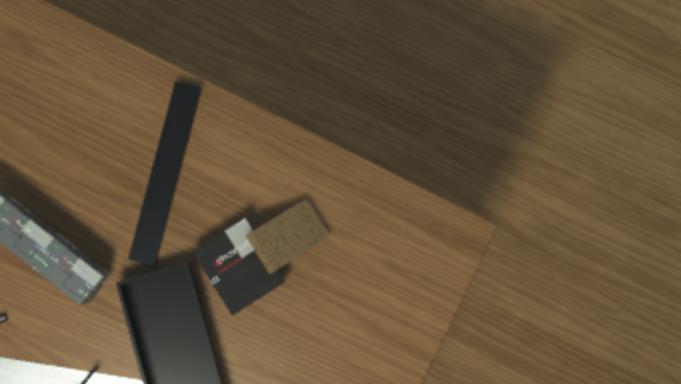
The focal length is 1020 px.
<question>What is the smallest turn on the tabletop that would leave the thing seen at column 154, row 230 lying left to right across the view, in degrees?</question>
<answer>76 degrees</answer>
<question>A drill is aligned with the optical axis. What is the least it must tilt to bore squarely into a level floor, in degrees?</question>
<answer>6 degrees</answer>
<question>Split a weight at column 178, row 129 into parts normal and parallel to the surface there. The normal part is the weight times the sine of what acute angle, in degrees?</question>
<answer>89 degrees</answer>
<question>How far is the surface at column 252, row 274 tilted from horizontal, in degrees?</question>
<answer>0 degrees</answer>
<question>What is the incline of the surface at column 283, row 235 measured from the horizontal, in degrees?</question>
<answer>30 degrees</answer>
